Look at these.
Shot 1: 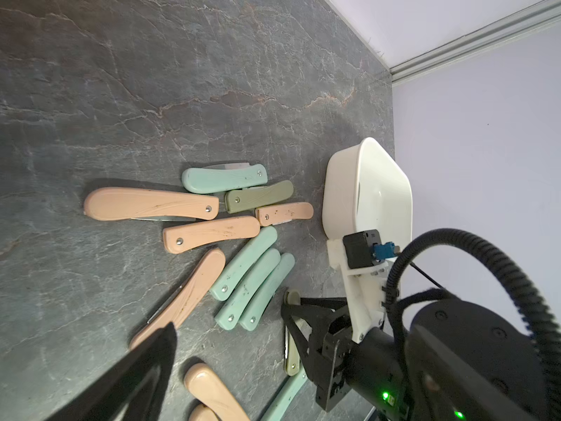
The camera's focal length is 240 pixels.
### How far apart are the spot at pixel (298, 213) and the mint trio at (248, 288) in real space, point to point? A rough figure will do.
about 112 mm

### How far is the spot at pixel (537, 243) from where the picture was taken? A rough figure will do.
about 486 mm

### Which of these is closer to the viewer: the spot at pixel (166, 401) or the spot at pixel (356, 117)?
the spot at pixel (166, 401)

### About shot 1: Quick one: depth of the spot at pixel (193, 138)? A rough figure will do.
about 223 mm

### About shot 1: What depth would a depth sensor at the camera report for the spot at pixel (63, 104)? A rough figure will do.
about 159 mm

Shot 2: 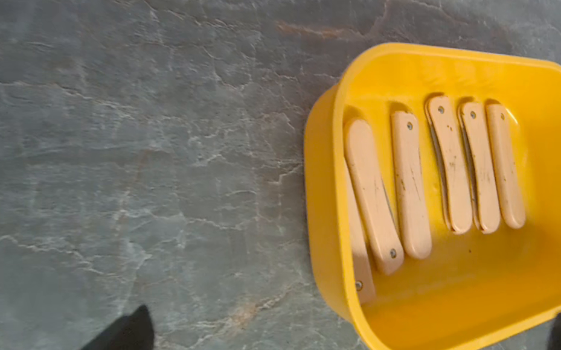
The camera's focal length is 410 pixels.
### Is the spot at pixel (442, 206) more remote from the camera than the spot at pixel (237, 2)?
yes

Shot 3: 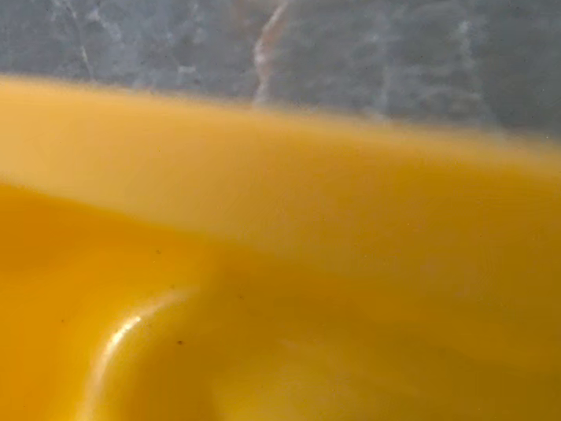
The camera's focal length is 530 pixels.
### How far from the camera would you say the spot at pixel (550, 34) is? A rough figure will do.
about 81 mm

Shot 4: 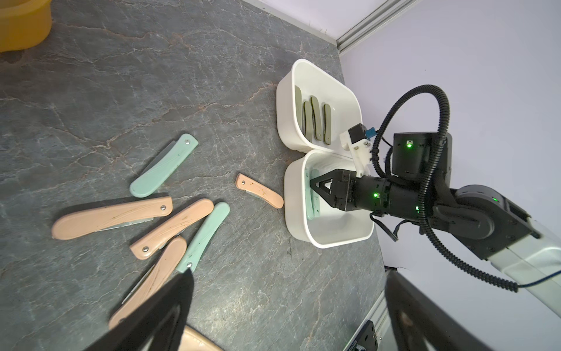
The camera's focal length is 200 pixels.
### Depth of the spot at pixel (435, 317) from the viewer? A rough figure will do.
about 66 mm

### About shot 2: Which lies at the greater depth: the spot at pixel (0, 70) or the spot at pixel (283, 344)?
the spot at pixel (283, 344)

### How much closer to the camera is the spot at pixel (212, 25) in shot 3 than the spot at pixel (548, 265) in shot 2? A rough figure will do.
228 mm

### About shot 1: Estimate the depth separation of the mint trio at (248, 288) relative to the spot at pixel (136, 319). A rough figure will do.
about 65 mm

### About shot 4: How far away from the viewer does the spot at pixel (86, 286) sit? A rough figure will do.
about 194 mm

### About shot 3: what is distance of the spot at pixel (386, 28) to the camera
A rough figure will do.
about 87 mm

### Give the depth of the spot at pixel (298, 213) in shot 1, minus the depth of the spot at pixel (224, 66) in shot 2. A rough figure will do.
58 mm

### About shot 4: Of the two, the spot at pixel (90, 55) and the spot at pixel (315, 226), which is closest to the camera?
the spot at pixel (90, 55)

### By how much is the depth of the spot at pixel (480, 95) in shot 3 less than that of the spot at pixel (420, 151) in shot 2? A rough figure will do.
225 mm

